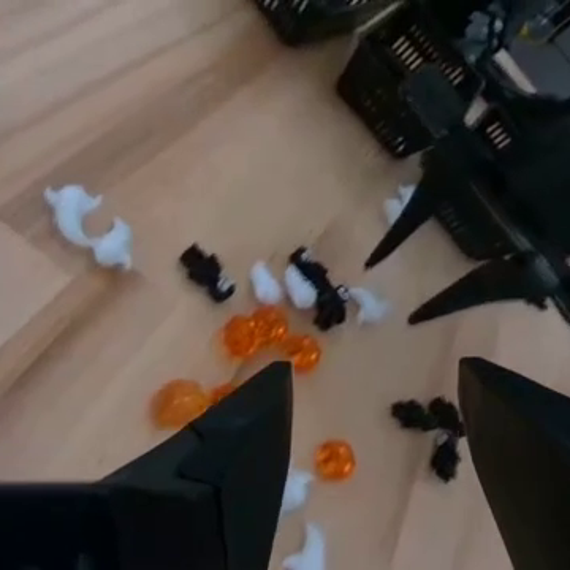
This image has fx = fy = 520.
Operator: Moving forward 30 centimetres along where it's aimed, does the hand stay short of the orange trinket at 334,456?
(A) Yes (B) No
Robot: B
Operator: You're looking through the wrist camera. How would you move to aim straight at the orange trinket at 334,456?
(A) left 1.2 centimetres, down 13.4 centimetres (B) left 1.2 centimetres, up 13.4 centimetres
Robot: A
